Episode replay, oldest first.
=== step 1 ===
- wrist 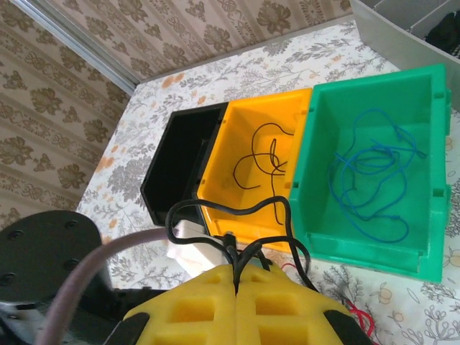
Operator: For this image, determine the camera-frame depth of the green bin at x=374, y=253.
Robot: 0.244 m
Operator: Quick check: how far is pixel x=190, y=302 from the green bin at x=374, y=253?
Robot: 0.222 m
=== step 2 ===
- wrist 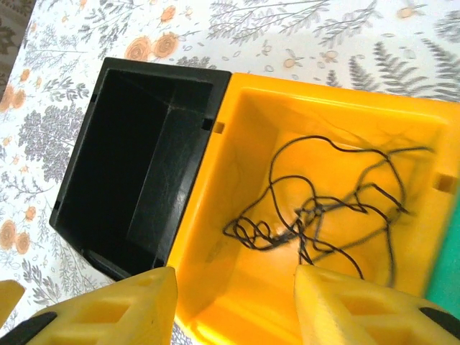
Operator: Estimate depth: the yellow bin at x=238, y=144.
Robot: 0.176 m
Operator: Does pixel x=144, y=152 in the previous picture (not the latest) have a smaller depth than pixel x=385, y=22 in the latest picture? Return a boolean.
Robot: false
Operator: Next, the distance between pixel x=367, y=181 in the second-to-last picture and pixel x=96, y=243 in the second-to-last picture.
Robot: 0.277 m
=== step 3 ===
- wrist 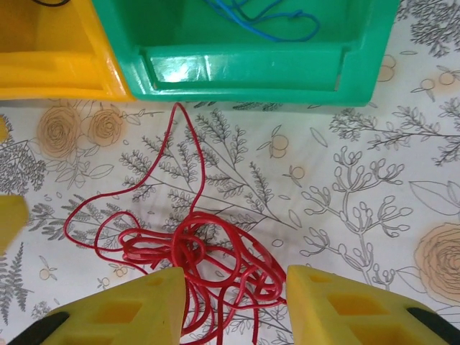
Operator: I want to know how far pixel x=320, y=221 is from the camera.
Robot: 0.154 m
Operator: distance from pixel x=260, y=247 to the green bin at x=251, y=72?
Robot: 0.093 m
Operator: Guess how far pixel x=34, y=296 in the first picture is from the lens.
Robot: 0.127 m
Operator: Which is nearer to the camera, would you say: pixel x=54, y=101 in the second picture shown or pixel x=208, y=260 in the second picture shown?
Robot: pixel x=208, y=260 in the second picture shown
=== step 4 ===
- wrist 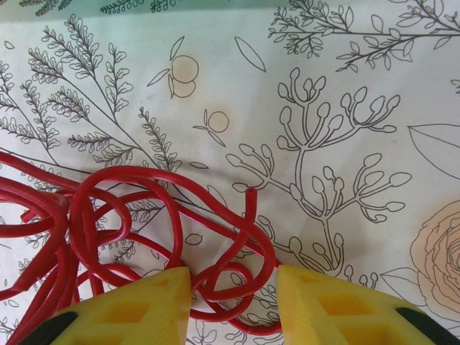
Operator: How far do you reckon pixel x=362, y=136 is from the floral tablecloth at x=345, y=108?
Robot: 0.010 m
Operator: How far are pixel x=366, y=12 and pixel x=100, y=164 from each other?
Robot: 0.098 m
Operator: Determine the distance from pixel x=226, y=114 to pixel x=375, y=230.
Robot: 0.059 m
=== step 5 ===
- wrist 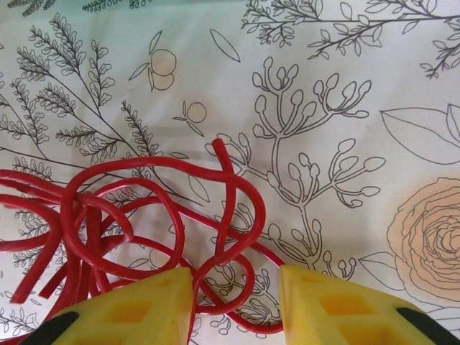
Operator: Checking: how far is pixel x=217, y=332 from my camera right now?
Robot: 0.103 m
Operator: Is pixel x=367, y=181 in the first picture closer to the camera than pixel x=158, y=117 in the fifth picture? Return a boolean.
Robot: false
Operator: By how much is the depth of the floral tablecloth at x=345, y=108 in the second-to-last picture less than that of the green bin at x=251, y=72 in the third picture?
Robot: 0.047 m
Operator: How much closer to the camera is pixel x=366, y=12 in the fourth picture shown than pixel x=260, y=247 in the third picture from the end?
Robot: 0.079 m
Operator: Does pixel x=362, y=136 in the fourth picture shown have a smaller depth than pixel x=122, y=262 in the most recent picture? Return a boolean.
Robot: true
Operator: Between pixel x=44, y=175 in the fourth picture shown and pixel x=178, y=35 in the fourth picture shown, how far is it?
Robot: 0.068 m
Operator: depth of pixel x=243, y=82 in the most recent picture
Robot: 0.089 m
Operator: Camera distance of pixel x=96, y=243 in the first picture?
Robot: 0.153 m
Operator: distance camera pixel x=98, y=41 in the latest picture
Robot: 0.098 m
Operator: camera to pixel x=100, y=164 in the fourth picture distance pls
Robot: 0.101 m
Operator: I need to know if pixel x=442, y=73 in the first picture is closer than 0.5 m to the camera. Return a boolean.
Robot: true
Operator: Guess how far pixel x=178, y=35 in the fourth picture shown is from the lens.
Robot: 0.090 m
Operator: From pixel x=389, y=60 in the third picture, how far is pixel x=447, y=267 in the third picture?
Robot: 0.110 m
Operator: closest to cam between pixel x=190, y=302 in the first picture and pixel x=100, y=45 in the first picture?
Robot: pixel x=190, y=302 in the first picture
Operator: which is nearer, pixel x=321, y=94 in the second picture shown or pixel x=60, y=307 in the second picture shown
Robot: pixel x=60, y=307 in the second picture shown
